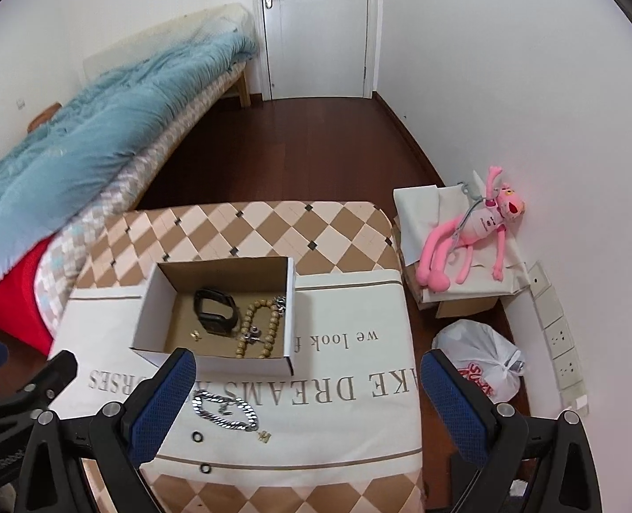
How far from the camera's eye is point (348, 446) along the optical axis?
0.240 metres

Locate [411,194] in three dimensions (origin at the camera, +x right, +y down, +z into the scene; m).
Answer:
(0.323, -0.212, 0.871)

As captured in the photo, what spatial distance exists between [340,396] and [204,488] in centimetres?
19.5

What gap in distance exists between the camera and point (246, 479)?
212 mm

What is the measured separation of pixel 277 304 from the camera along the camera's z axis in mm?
344

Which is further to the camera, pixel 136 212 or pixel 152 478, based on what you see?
pixel 136 212

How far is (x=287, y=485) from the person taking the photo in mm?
210

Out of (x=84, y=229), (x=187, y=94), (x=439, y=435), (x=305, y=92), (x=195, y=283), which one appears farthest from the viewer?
(x=305, y=92)

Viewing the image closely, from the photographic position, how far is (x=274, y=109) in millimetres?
1931

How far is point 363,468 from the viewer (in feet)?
0.729

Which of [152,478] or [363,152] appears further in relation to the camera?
[363,152]

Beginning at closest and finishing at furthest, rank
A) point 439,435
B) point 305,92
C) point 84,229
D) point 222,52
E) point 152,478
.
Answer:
point 152,478 → point 84,229 → point 439,435 → point 222,52 → point 305,92

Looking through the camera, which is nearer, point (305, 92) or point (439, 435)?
point (439, 435)

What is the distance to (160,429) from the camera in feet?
0.212

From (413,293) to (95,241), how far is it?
2.776ft

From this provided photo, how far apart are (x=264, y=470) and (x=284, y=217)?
37.7 cm

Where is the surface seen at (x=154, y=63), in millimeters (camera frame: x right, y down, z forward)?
(-1056, -1325, 1241)

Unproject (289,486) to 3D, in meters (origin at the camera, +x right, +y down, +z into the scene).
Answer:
(-0.026, 0.240, 0.209)

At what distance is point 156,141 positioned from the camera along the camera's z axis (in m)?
0.705

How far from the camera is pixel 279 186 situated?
125.6 cm

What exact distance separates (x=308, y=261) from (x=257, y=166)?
113.2 cm

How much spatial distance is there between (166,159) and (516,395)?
133.7 cm

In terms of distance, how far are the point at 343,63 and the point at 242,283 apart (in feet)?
7.348
